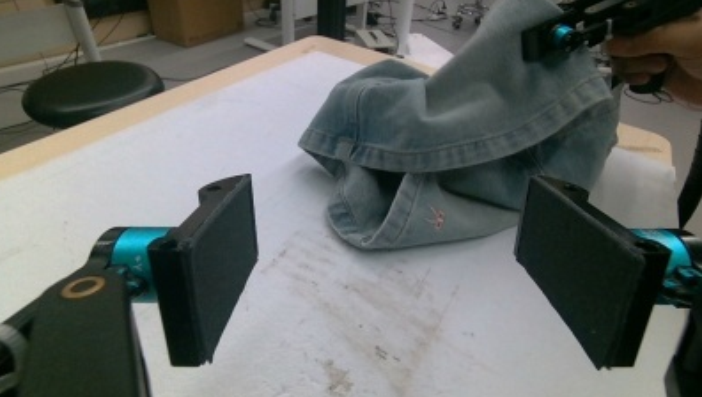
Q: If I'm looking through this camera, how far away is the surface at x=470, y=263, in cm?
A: The surface at x=470, y=263 sits about 29.3 centimeters away.
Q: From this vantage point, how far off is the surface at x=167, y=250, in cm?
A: About 7.2 centimeters.
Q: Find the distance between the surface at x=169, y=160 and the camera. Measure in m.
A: Maybe 0.364 meters.
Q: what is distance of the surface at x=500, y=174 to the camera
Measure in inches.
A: Looks like 12.6 inches.
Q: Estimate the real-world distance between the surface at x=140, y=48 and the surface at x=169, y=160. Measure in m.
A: About 2.380 meters apart.
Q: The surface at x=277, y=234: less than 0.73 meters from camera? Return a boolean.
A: true
